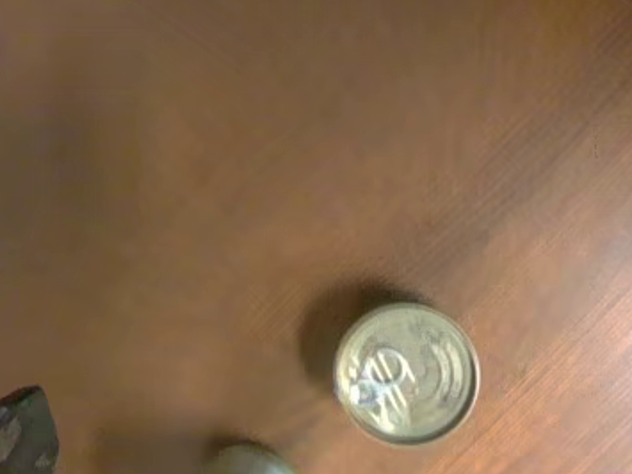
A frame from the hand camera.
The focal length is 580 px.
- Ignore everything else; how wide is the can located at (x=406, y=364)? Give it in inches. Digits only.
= 3.0
